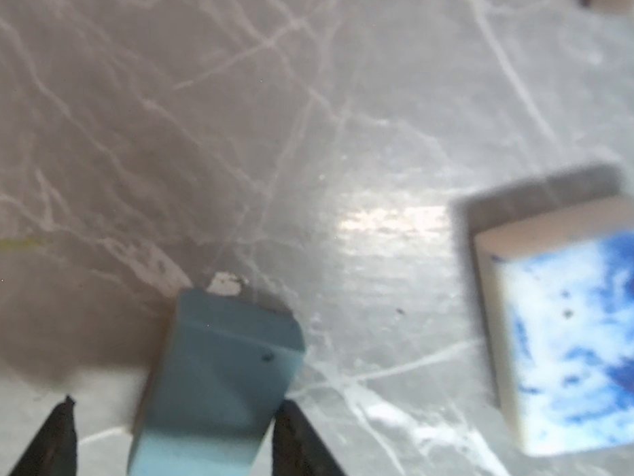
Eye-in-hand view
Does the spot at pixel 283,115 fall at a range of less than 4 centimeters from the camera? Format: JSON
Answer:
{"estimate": false}
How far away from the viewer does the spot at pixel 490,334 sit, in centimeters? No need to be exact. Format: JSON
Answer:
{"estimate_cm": 10}
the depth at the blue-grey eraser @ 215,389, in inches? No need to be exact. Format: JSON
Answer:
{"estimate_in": 4}
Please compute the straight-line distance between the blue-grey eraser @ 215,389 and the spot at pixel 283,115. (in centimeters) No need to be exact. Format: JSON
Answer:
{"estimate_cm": 5}
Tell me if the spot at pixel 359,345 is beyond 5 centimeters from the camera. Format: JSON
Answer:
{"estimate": true}
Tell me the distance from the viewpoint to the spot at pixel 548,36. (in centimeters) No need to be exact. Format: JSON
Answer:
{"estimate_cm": 8}
